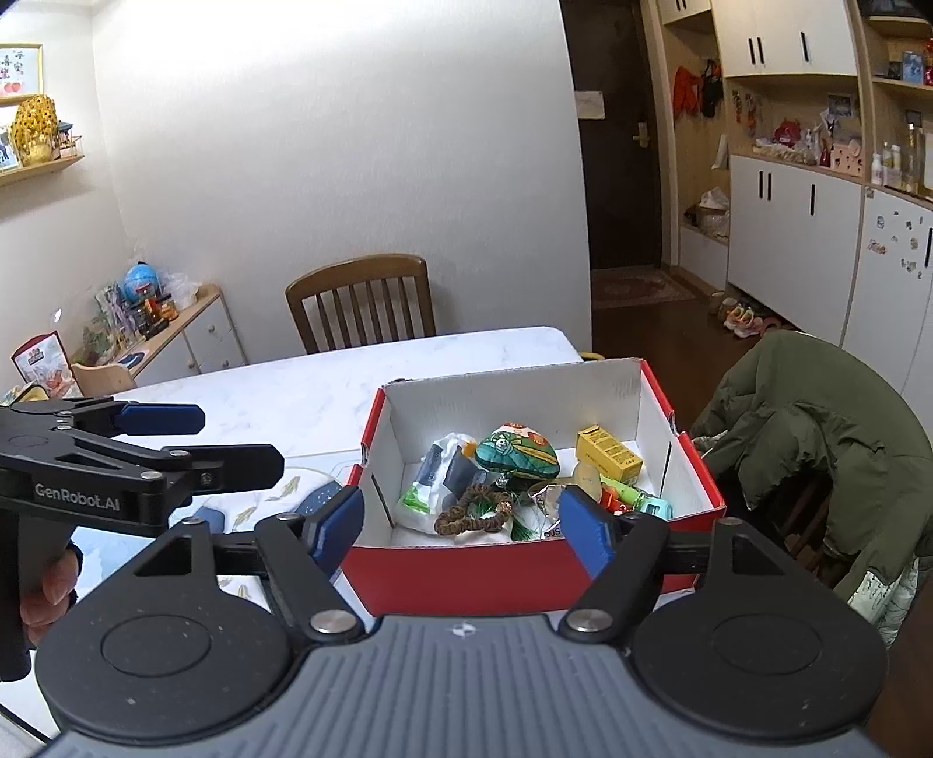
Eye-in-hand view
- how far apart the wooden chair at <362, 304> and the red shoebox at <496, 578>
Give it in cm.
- approximately 121.6 cm
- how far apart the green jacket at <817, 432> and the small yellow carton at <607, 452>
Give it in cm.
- approximately 41.2 cm
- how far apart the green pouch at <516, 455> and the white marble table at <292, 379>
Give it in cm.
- approximately 49.8 cm
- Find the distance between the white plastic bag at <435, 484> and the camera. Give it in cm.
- approximately 40.6 cm
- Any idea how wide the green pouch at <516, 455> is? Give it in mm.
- approximately 48 mm
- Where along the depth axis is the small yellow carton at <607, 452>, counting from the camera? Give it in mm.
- approximately 421 mm
